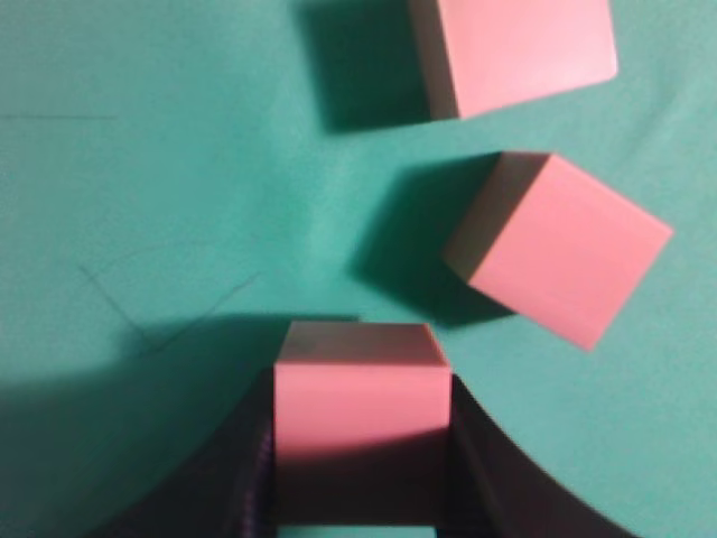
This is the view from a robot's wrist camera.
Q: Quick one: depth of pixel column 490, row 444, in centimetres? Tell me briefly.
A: Depth: 9 cm.
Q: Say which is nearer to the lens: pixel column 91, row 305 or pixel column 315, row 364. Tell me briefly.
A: Should be pixel column 315, row 364.
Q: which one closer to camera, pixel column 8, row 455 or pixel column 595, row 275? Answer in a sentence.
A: The nearer one is pixel column 595, row 275.
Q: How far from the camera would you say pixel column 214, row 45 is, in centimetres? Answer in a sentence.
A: I'd estimate 13 cm.
